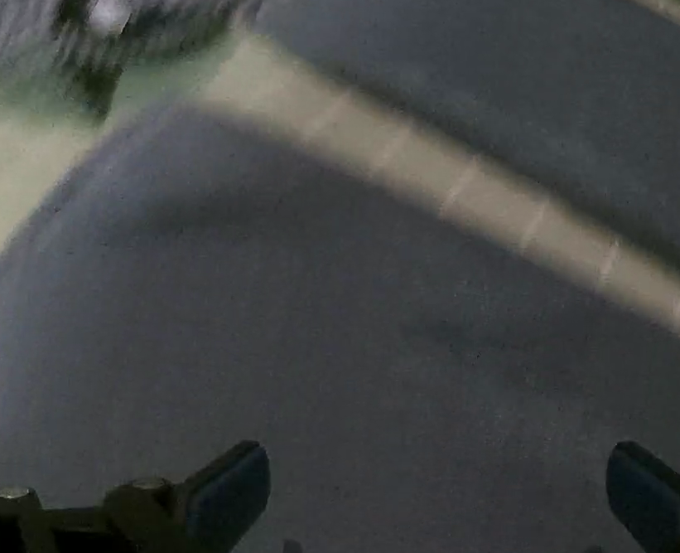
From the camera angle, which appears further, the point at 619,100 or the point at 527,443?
the point at 619,100

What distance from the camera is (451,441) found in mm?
198

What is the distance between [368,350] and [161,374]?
0.077m

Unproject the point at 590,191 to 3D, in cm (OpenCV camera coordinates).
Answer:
(11.3, -3.9, 26.3)

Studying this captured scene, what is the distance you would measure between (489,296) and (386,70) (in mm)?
141

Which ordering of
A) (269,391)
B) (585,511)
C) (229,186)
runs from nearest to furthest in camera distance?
1. (585,511)
2. (269,391)
3. (229,186)

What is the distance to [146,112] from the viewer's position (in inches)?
11.51

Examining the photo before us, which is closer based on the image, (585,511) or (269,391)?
(585,511)

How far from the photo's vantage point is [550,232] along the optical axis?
0.251 metres

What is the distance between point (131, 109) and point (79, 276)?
0.323ft

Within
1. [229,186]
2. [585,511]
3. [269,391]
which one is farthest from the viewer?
[229,186]

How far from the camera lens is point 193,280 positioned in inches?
9.42

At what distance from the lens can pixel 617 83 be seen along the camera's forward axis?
30.7cm

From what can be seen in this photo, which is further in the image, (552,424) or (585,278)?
(585,278)

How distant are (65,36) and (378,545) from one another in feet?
0.865

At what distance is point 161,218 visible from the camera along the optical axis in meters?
0.256

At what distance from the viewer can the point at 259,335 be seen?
22.7 cm

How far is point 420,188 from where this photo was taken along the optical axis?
0.867ft

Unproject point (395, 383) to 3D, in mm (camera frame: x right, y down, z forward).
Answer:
(19, 37, 214)

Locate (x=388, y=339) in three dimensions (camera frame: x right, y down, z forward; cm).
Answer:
(1.8, 2.3, 22.4)

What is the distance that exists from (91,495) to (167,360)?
57 millimetres

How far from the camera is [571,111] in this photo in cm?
29.3

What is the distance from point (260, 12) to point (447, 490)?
0.283 meters
